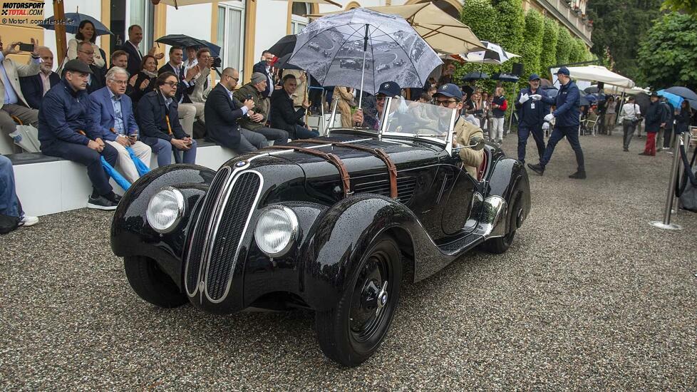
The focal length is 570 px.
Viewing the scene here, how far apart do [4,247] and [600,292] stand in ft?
16.6

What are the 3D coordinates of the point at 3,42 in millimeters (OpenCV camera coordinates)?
(-5261, -2340, 8727)

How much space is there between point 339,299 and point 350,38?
4.49 metres

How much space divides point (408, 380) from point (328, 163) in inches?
56.9

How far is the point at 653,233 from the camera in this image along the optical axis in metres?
7.26

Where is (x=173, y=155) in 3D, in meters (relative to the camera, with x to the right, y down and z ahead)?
(-2.31, -0.54, 7.57)

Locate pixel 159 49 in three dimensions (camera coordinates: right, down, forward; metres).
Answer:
(-3.57, -2.76, 10.80)

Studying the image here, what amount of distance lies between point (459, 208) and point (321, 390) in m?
2.50

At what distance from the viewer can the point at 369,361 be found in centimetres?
332

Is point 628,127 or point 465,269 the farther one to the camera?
point 628,127

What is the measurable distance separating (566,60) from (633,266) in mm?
30041

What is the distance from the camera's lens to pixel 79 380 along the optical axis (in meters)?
2.91

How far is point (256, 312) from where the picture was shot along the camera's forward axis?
359 centimetres

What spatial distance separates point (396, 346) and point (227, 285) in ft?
3.74

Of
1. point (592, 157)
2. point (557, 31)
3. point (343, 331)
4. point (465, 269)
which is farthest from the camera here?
point (557, 31)

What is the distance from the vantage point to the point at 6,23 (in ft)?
28.5

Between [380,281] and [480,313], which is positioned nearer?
[380,281]

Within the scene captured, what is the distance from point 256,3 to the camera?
535 inches

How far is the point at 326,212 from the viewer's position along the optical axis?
314 centimetres

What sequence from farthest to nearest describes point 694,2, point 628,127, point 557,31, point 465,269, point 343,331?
point 557,31, point 628,127, point 694,2, point 465,269, point 343,331

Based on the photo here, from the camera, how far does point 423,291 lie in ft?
14.8

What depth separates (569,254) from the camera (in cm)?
596
